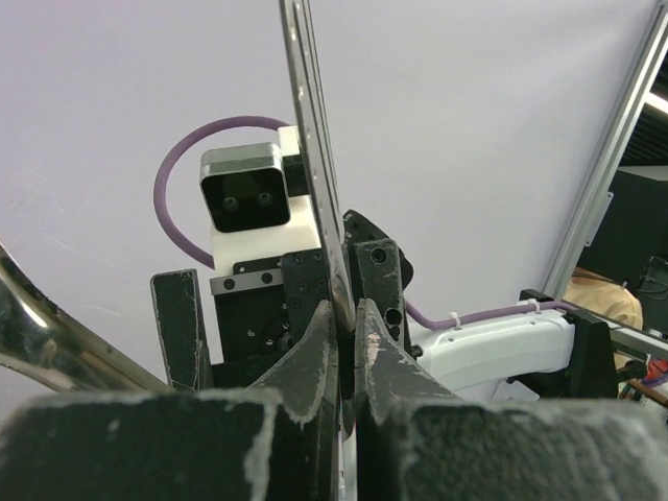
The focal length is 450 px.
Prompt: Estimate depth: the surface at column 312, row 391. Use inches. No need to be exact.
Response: 3 in

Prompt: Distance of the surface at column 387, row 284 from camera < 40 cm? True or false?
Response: true

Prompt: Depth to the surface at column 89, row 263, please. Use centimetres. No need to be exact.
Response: 66 cm

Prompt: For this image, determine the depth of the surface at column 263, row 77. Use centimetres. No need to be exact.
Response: 66 cm

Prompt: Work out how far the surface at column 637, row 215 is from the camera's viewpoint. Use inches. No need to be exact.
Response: 34 in

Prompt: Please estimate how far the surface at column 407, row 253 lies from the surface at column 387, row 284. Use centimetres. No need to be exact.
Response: 51 cm

